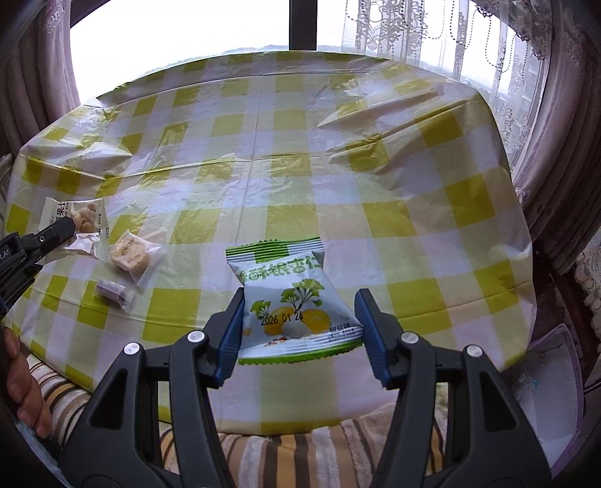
Using depth, how far is pixel (428, 163) from pixel (223, 375)?
(A) 19.0 centimetres
(B) 30.6 centimetres
Answer: (B)
what is distance of pixel (129, 106) to the camera
(A) 37.6 centimetres
(B) 22.3 centimetres
Answer: (A)
If you measured from the camera, how much farther would pixel (428, 163) be than pixel (285, 327)?
(A) 16.3 centimetres
(B) 31.4 centimetres
Answer: (A)
Who's farther from the camera here, pixel (184, 71) or pixel (223, 375)?
(A) pixel (223, 375)
(B) pixel (184, 71)
Answer: (B)
How far is pixel (292, 85) from where the picture was taken?
(A) 149.8 centimetres
(B) 61.9 centimetres
(C) 96.3 centimetres
(D) 39.8 centimetres
Answer: (D)
